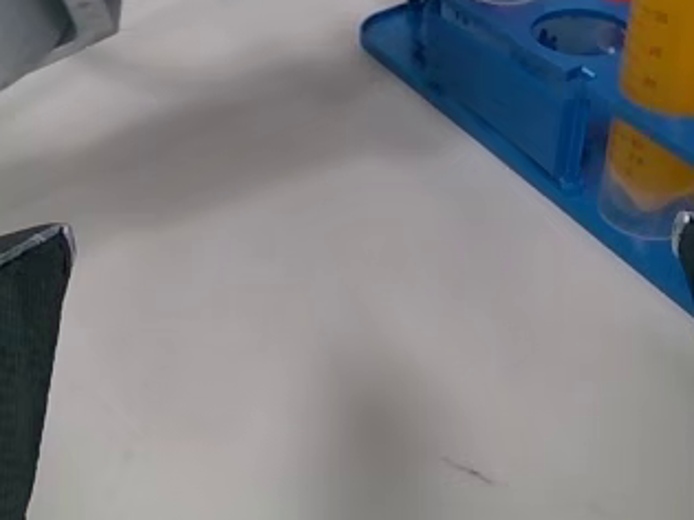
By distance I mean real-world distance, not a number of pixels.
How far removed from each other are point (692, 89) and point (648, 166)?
23mm

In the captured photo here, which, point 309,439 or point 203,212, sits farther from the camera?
point 203,212

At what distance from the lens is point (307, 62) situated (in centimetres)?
31.9

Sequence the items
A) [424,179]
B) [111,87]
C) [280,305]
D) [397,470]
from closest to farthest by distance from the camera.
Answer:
1. [397,470]
2. [280,305]
3. [424,179]
4. [111,87]

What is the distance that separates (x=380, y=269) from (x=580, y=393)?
6.2 cm

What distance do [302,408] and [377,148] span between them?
0.345 ft

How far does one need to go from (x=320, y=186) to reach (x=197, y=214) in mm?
38

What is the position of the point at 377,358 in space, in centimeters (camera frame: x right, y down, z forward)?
(0.7, 2.3, 21.4)

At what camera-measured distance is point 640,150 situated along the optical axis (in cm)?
23.0

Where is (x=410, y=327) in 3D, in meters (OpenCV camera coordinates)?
(0.016, 0.016, 0.222)

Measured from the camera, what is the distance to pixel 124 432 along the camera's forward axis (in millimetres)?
198

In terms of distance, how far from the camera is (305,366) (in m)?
0.212

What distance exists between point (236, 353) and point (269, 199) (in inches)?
2.42

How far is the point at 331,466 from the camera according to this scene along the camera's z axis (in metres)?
0.191

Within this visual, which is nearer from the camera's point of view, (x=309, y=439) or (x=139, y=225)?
(x=309, y=439)

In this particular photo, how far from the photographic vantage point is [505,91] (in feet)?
0.864

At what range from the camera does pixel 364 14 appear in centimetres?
34.2

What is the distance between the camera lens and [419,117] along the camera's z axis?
0.291 meters

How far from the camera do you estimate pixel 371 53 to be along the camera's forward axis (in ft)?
1.054

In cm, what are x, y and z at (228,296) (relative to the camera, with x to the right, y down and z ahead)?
(-3.2, 0.9, 23.1)

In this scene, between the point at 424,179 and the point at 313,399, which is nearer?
the point at 313,399

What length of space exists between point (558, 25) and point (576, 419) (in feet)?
0.391

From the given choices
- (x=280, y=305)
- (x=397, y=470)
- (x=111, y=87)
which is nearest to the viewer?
(x=397, y=470)
